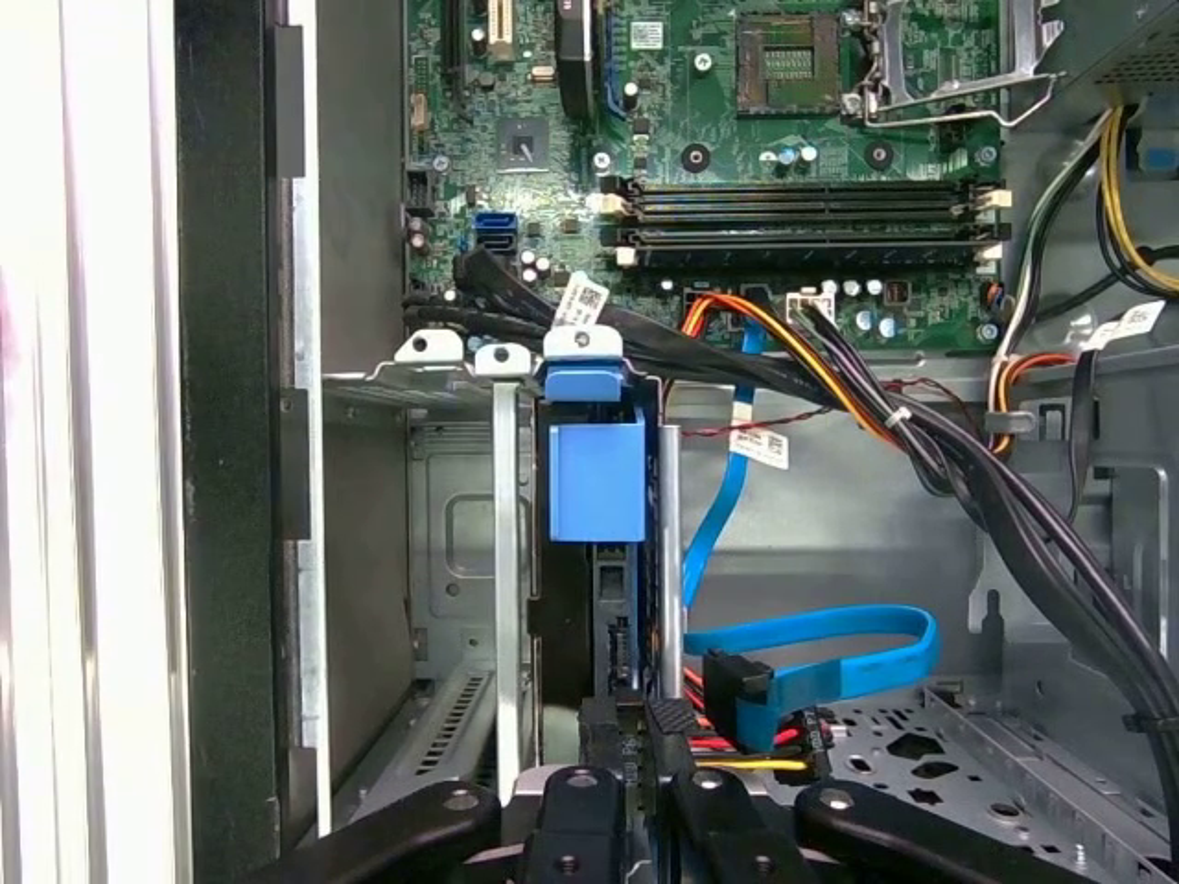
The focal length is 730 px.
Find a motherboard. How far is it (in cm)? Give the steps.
Location: (669, 151)
Endpoints: (408, 176), (1001, 176)
Apparent size = 1001 - 408 = 593 px
True size ~ 24.3 cm
Distance = focal length * true size / apparent size = 730 * 24.3 / 593 = 29.9 cm
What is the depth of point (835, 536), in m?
0.320
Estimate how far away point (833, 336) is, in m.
0.257
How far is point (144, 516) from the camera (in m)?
0.331
